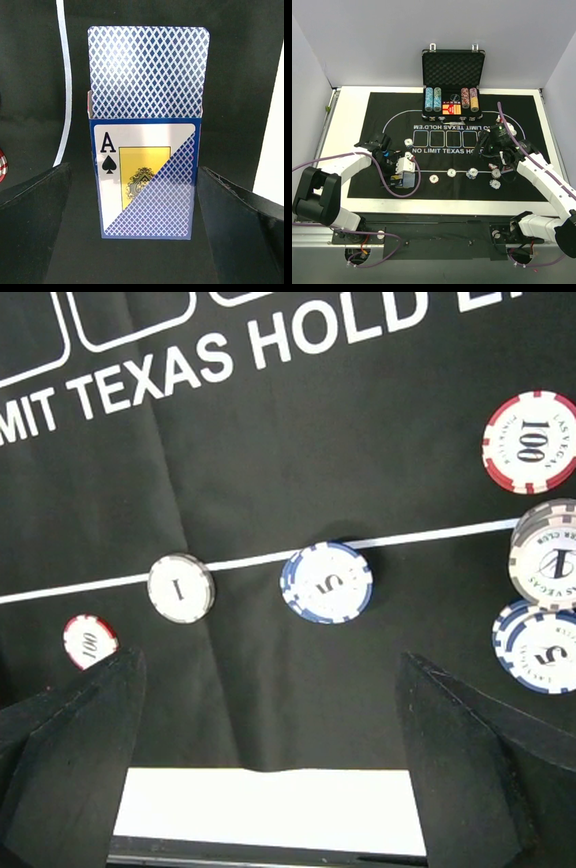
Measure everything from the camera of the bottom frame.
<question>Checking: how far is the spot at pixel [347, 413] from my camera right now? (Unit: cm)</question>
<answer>It's about 25.5 cm away.</answer>
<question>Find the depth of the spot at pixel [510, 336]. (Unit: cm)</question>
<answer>About 22.6 cm from the camera.</answer>
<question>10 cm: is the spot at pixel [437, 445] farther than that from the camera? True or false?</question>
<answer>true</answer>
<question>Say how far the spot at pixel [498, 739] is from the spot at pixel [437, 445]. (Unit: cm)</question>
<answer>Approximately 18.7 cm.</answer>
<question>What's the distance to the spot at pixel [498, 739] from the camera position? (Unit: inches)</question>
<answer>It's roughly 3.3 in from the lens.</answer>
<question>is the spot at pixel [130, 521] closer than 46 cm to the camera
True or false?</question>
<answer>true</answer>
